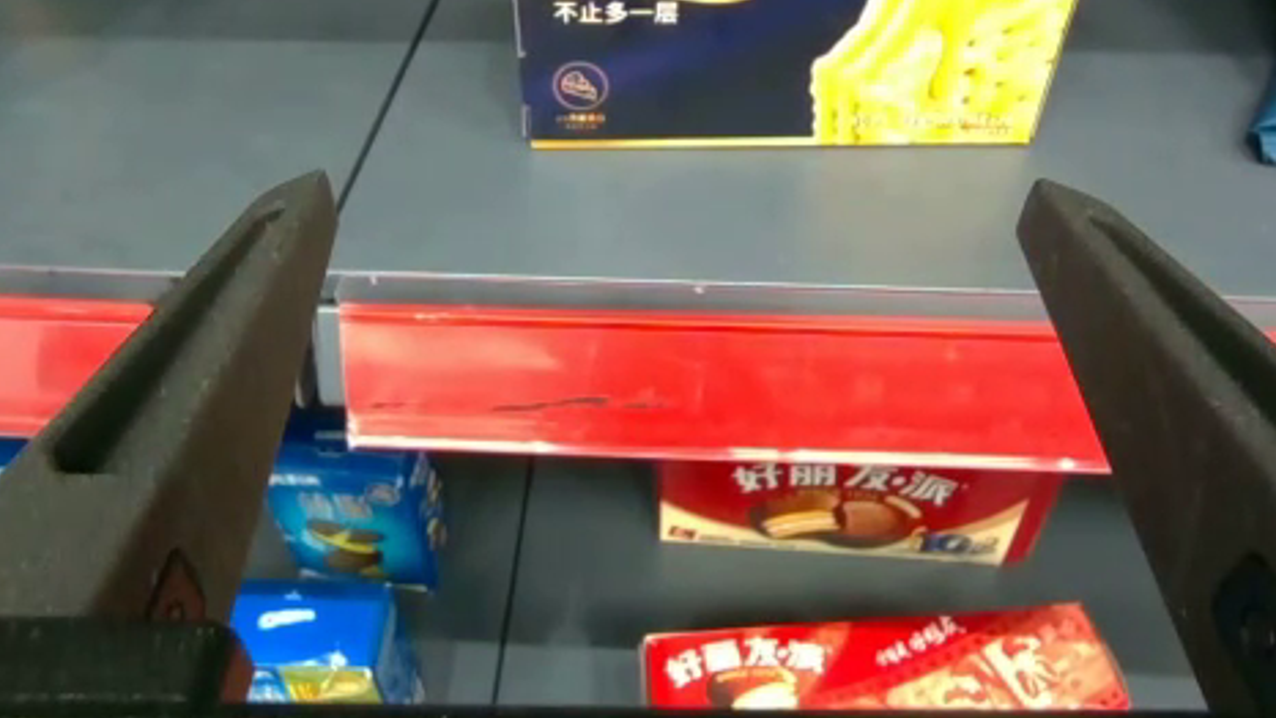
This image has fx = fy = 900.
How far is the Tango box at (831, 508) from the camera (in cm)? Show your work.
Physical span ≈ 25.5 cm
Opposite edges: (662, 500), (1042, 520)
Apparent span = √((1042 - 662)² + (520 - 500)²) = 381 px
Depth = focal length × physical span / apparent span = 900 × 25.5 / 381 = 60.2 cm
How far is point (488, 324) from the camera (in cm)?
24.3
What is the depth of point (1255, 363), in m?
0.087
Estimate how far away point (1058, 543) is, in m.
0.627
